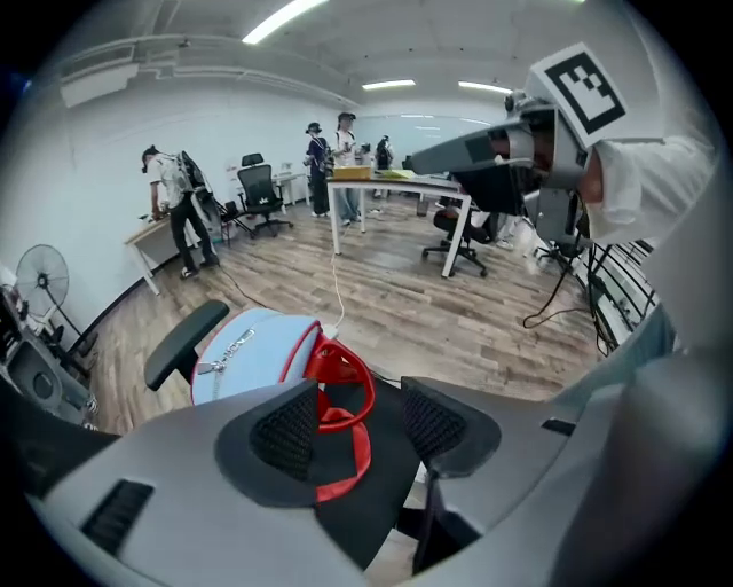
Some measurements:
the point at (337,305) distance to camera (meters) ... 1.25
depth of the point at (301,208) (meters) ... 3.61
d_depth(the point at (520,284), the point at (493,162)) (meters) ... 1.30
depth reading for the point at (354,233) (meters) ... 2.29
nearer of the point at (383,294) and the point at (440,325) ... point at (440,325)
